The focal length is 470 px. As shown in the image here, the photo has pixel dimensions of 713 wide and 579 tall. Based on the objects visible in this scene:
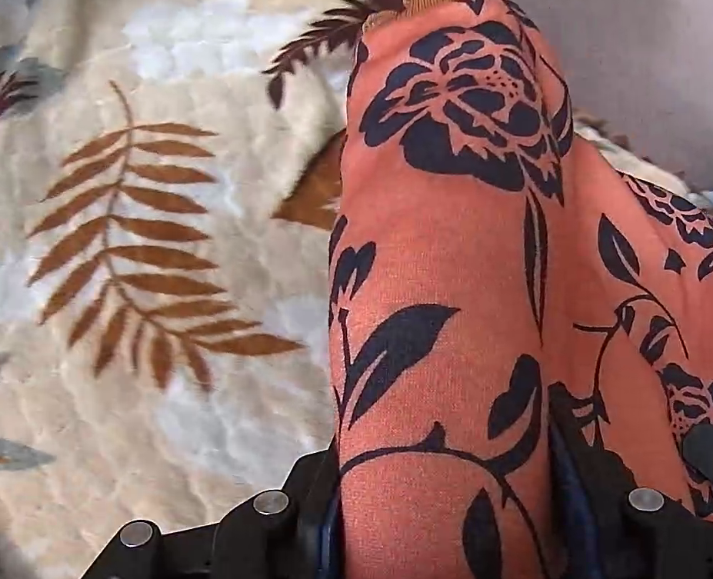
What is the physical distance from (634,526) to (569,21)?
15.45 inches

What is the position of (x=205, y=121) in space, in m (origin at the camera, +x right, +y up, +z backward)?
(-0.076, 0.079, -0.213)

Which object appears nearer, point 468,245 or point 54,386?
point 468,245

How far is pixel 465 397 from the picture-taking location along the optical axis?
8.3 cm

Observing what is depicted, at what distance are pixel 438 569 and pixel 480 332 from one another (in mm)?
45

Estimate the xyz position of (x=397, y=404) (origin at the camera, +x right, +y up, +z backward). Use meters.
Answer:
(0.007, -0.021, -0.084)

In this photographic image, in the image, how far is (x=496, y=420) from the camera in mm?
83

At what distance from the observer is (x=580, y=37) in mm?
331

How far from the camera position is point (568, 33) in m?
0.331

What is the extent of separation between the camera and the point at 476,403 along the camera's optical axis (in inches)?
3.27

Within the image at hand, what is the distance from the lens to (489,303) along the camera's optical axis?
3.57 inches

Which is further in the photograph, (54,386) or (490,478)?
(54,386)

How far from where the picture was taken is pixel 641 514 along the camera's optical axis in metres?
0.063

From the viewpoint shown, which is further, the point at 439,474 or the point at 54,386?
the point at 54,386

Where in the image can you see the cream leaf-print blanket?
[88,237]

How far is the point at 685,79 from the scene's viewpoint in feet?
1.111

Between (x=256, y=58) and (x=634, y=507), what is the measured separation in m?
0.247
